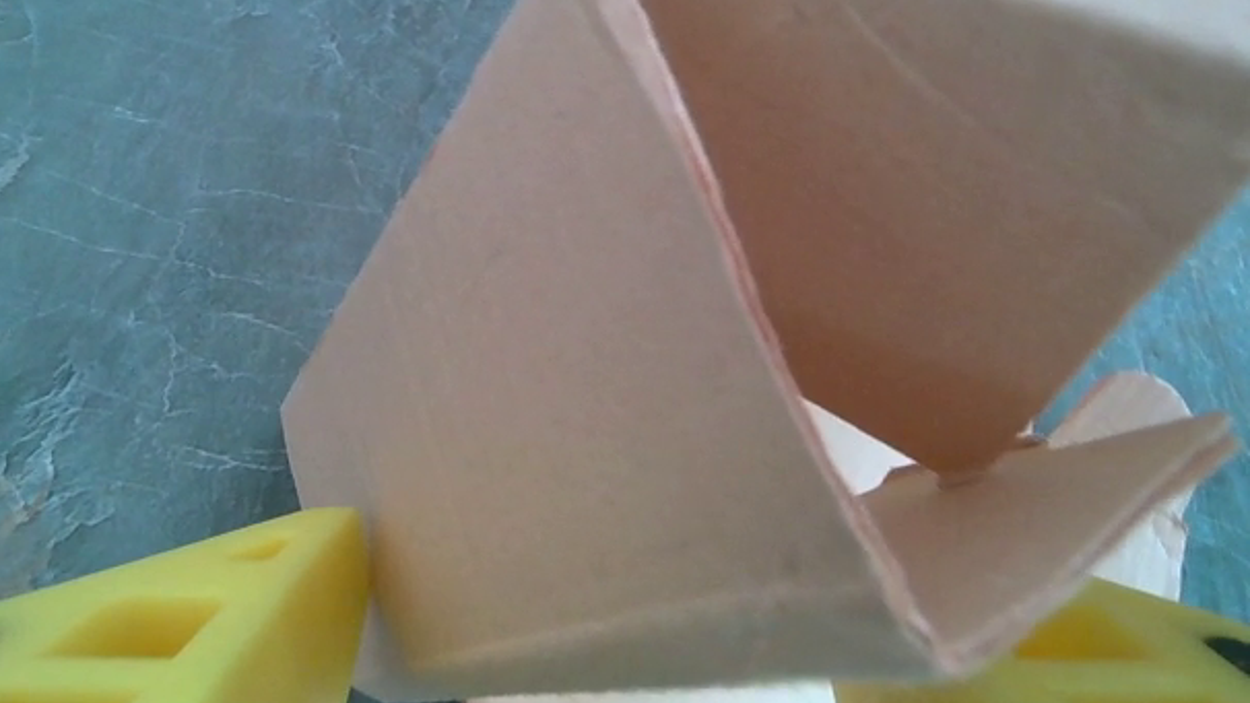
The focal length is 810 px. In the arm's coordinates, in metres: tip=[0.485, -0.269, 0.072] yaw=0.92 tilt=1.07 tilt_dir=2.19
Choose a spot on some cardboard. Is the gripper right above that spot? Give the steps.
Cardboard: pixel (859, 97)
Spot straight below the gripper: (590, 545)
Offset right in the picture ≈ -0.015 m (measured parallel to the ground, though from here the point appears right of the landing spot)
Offset up in the picture ≈ 0.013 m
Picture right, in the arm's axes = (cos(yaw), sin(yaw)) = (cos(0.92), sin(0.92)) = (0.606, 0.796)
Picture up, in the arm's axes = (-sin(yaw), cos(yaw)) = (-0.796, 0.606)
Move = offset right × picture right + offset up × picture up = -0.015 × (0.606, 0.796) + 0.013 × (-0.796, 0.606) = (-0.019, -0.004) m
Goal = tip + move = (0.485, -0.269) + (-0.019, -0.004) = (0.466, -0.273) m
Length of the move = √((-0.019)² + (-0.004)²) = 0.019 m
Lined up (within 0.02 m)? 0.019 < 0.02, so yes
